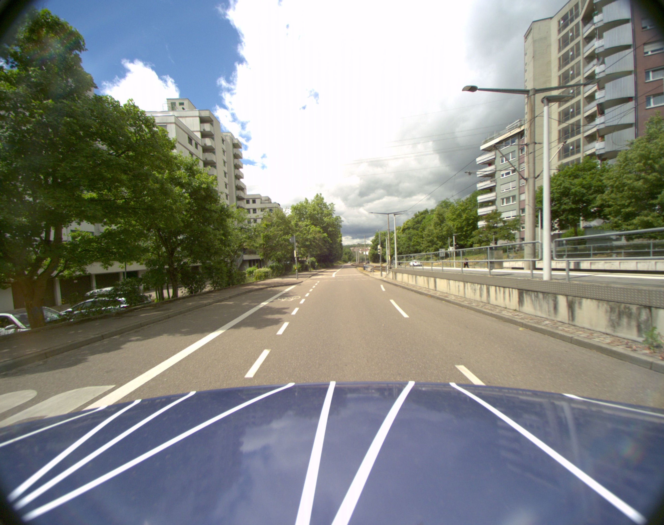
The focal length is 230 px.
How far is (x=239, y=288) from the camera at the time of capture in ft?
50.5

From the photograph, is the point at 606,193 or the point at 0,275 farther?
the point at 606,193

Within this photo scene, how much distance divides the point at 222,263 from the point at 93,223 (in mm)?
10051

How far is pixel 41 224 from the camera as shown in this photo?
231 inches

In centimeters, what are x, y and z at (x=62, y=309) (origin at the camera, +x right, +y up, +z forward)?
(-757, -122, 650)

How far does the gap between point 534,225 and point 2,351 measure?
726 inches

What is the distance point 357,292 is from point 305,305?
3.75 metres

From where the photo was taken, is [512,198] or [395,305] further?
[512,198]

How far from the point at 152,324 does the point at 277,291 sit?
8.23m

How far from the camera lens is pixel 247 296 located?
12480mm

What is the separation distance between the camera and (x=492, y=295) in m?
6.78

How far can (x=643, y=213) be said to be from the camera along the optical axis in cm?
1633

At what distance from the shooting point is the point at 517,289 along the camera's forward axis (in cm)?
586

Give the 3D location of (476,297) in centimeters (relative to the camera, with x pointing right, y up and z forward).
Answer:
(464, -106, 758)

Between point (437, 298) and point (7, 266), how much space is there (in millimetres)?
13166

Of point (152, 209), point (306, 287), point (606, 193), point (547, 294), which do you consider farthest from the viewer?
point (606, 193)

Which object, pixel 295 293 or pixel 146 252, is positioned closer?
pixel 146 252

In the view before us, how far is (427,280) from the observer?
444 inches

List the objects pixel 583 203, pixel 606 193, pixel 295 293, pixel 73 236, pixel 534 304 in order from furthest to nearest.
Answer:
1. pixel 583 203
2. pixel 606 193
3. pixel 295 293
4. pixel 73 236
5. pixel 534 304

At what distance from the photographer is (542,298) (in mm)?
5180

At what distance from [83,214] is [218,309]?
4.81 meters

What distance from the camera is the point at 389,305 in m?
8.57

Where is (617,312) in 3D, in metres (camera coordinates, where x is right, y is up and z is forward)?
(4.68, -0.78, 3.84)
